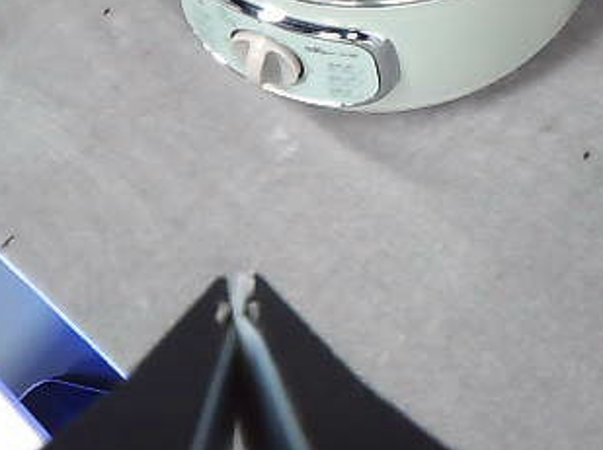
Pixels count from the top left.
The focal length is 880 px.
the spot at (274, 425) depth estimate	9.8 centimeters.
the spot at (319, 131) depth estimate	50.9 centimeters.
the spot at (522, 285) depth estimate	47.4 centimeters.
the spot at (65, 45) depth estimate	54.0 centimeters.
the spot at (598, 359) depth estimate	46.1 centimeters.
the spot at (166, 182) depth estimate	50.9 centimeters.
